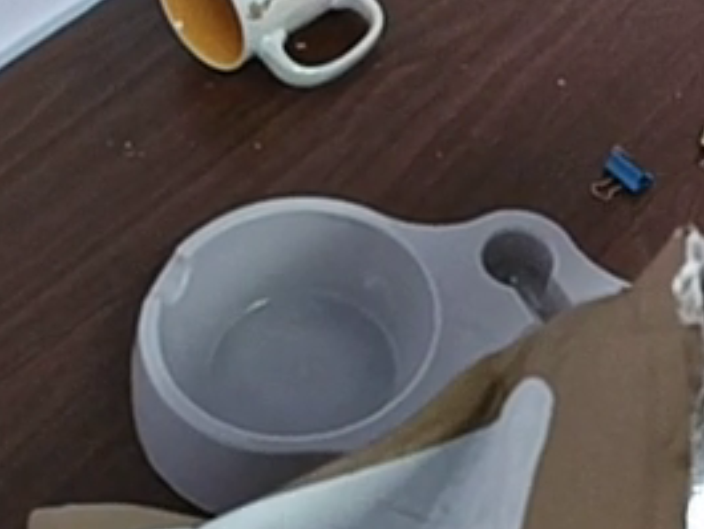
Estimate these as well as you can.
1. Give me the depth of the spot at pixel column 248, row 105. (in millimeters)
Its depth is about 549 mm.
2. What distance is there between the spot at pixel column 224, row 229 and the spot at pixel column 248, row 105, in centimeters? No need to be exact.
16 cm or so.
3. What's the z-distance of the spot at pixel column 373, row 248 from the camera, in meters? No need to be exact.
0.42 m.
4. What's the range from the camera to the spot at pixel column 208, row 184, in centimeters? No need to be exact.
Approximately 51 cm.
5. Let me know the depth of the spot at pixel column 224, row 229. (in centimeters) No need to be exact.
Close to 42 cm.
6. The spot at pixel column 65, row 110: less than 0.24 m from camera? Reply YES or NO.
NO
